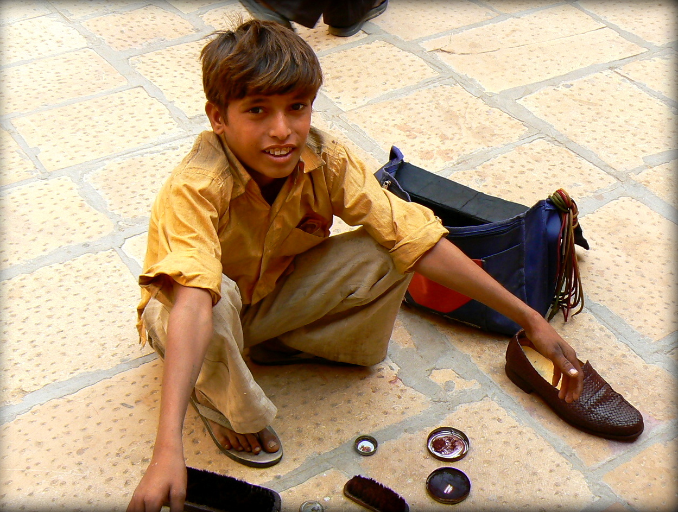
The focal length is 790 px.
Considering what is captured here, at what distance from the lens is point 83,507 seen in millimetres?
1910

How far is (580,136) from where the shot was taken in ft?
11.1

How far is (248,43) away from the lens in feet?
5.95

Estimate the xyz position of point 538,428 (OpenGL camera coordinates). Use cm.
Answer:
(54, -47, -215)

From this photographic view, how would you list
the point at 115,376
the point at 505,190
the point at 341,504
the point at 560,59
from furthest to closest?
the point at 560,59 → the point at 505,190 → the point at 115,376 → the point at 341,504

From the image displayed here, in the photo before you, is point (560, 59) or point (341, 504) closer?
point (341, 504)

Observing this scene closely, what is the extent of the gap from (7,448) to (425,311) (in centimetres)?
129

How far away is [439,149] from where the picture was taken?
3.27 meters

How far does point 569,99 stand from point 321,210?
1995mm

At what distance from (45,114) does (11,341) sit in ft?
4.68

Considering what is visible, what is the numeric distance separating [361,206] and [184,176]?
1.49 ft

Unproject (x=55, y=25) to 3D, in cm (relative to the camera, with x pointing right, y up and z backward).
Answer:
(-149, 121, -411)

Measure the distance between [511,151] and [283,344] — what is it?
147 cm

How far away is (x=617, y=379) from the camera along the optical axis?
7.58ft

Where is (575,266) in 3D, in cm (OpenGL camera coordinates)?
(71, -3, -238)

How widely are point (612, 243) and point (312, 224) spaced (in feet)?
4.17

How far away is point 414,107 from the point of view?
354 cm

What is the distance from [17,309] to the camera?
249cm

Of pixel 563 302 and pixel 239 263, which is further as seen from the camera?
pixel 563 302

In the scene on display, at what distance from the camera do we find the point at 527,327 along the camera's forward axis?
199cm

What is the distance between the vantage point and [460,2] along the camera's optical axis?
4.40 m

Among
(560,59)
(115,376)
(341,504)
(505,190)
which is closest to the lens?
(341,504)

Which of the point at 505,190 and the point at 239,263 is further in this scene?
the point at 505,190
